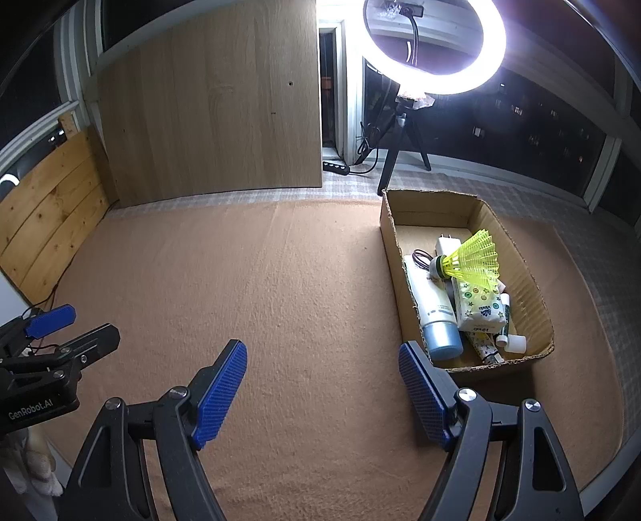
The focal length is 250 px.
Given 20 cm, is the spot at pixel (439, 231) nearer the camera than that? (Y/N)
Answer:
N
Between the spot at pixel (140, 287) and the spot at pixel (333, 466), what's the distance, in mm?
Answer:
368 mm
